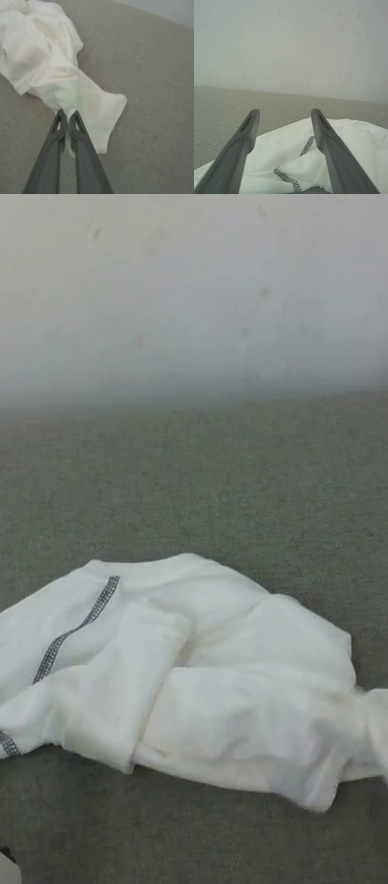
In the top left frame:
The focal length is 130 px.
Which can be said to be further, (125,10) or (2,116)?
(125,10)

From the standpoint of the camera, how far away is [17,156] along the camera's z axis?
5.45 inches

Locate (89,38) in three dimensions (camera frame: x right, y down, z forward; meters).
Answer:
(-0.013, -0.099, 0.225)

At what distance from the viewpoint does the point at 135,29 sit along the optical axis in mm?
259

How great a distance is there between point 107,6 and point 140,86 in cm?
19.9

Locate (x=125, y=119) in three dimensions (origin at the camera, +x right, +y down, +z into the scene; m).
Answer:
(0.035, 0.029, 0.177)

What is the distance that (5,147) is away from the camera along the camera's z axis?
0.139 m

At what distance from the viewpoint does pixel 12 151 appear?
0.456 ft

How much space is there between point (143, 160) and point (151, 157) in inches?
0.41

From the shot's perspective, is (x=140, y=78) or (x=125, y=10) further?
(x=125, y=10)

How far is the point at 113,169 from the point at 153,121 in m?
0.079

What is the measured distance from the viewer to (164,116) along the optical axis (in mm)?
189

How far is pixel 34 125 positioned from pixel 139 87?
0.151 meters

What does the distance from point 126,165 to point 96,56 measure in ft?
0.506

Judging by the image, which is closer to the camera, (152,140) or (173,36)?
(152,140)

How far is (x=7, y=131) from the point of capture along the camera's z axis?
145 millimetres

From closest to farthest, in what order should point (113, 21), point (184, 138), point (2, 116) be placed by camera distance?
point (2, 116) < point (184, 138) < point (113, 21)

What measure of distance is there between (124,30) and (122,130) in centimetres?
18.1

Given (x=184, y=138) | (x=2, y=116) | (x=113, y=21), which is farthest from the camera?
(x=113, y=21)

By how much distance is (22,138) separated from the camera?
14.6cm

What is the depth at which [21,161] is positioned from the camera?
13.8cm

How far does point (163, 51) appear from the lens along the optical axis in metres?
0.245

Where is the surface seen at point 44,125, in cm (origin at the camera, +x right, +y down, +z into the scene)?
(-6.5, 3.6, 15.7)
